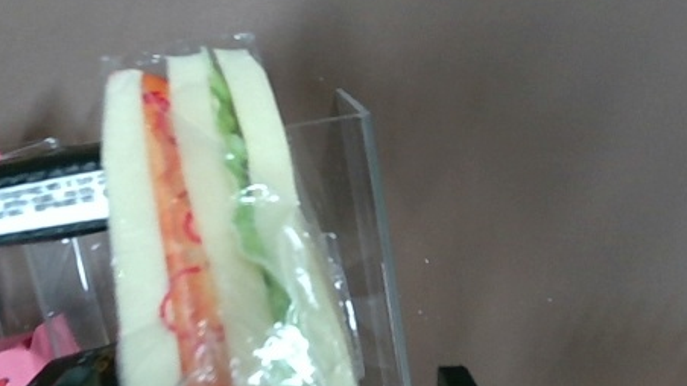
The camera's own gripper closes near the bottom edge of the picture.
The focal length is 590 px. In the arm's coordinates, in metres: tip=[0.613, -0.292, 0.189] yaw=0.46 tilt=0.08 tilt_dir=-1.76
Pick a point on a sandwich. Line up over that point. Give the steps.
Sandwich: at (221, 325)
Where the gripper would land: (273, 373)
Offset right in the image ≈ -0.009 m
Offset up in the image ≈ 0.021 m
Image right, in the arm's axes = (cos(yaw), sin(yaw)) = (cos(0.46), sin(0.46)) = (0.896, 0.444)
Image up, in the arm's axes = (-sin(yaw), cos(yaw)) = (-0.444, 0.896)
Move = offset right × image right + offset up × image up = -0.009 × (0.896, 0.444) + 0.021 × (-0.444, 0.896) = (-0.017, 0.015) m
Target = tip + move = (0.613, -0.292) + (-0.017, 0.015) = (0.596, -0.277) m
Distance to move = √((-0.017)² + 0.015²) = 0.023 m
Already lined up (within 0.02 m)? 0.023 ≥ 0.02, so no
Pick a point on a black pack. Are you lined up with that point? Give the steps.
Black pack: at (17, 199)
Where the gripper would land: (273, 373)
Offset right in the image ≈ -0.097 m
Offset up in the image ≈ 0.035 m
Image right, in the arm's axes = (cos(yaw), sin(yaw)) = (cos(0.46), sin(0.46)) = (0.896, 0.444)
Image up, in the arm's axes = (-sin(yaw), cos(yaw)) = (-0.444, 0.896)
Move = offset right × image right + offset up × image up = -0.097 × (0.896, 0.444) + 0.035 × (-0.444, 0.896) = (-0.102, -0.012) m
Target = tip + move = (0.613, -0.292) + (-0.102, -0.012) = (0.511, -0.304) m
Distance to move = √((-0.102)² + (-0.012)²) = 0.103 m
Lined up (within 0.02 m)? 0.103 ≥ 0.02, so no
